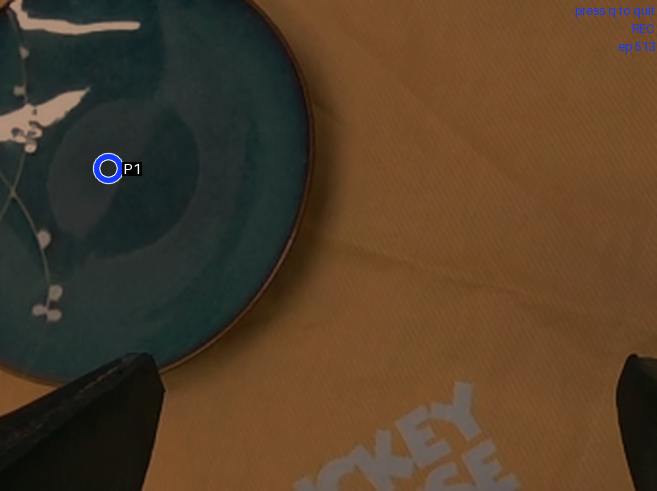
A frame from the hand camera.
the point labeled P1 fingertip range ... 28.3 cm.
